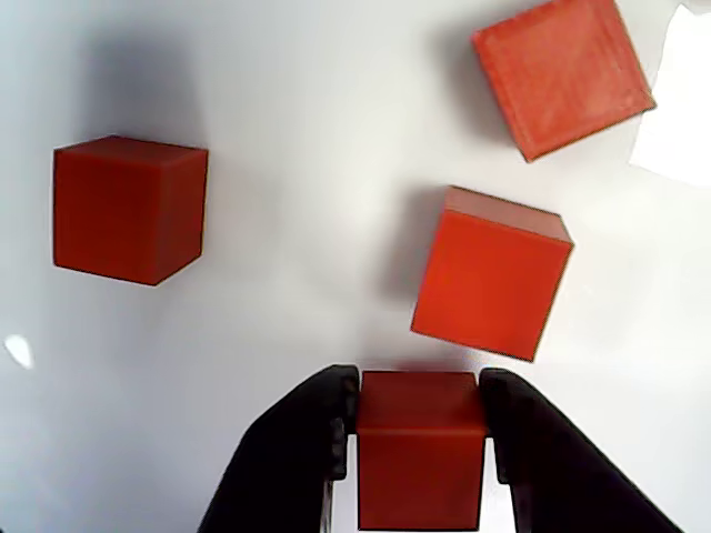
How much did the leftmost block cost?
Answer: I can't tell its price from the photo.
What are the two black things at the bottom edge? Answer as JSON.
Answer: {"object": "gripper fingers"}
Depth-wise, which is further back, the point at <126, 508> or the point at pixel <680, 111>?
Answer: The point at <126, 508> is more distant.
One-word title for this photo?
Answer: Cubes
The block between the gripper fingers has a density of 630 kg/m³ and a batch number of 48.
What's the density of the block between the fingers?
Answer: 630 kg/m³
